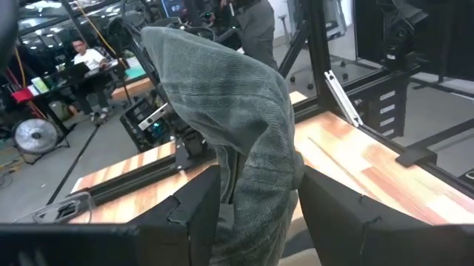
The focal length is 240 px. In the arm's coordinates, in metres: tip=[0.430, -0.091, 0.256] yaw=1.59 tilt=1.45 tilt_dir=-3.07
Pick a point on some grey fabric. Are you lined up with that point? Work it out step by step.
Grey fabric: at (226, 91)
Where the gripper would land if it went straight down: (260, 176)
Offset right in the picture ≈ -0.002 m
Offset up in the picture ≈ 0.011 m
Picture right, in the arm's axes = (cos(yaw), sin(yaw)) = (cos(1.59), sin(1.59)) = (-0.019, 1.000)
Picture up, in the arm's axes = (-sin(yaw), cos(yaw)) = (-1.000, -0.019)
Move = offset right × picture right + offset up × picture up = -0.002 × (-0.019, 1.000) + 0.011 × (-1.000, -0.019) = (-0.011, -0.002) m
Target = tip + move = (0.430, -0.091) + (-0.011, -0.002) = (0.419, -0.093) m
Length of the move = √((-0.011)² + (-0.002)²) = 0.011 m
Lined up (within 0.02 m)? 0.011 < 0.02, so yes
